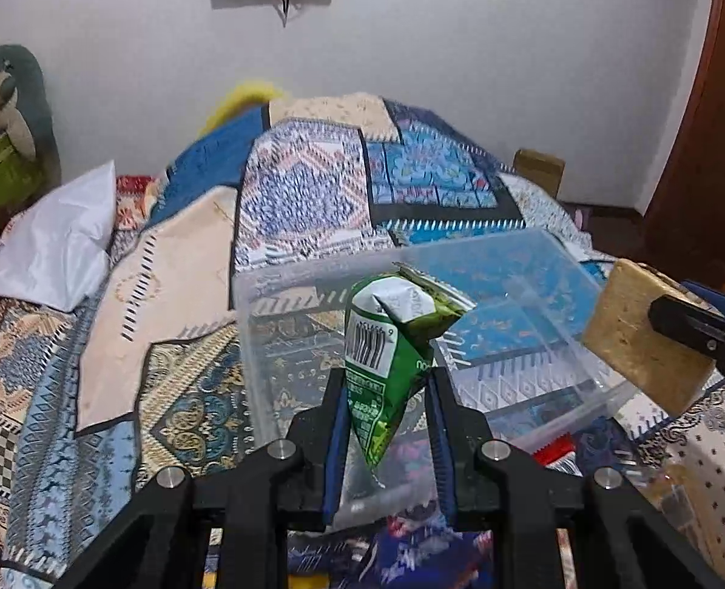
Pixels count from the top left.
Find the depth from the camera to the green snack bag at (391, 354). 102 mm
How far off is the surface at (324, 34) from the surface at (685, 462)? 1406 mm
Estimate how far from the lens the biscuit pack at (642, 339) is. 144 mm
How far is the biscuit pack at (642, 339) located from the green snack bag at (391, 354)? 135 mm
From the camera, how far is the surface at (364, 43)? 1100 mm
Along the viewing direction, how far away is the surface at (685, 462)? 189 mm
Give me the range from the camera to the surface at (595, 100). 1320 mm
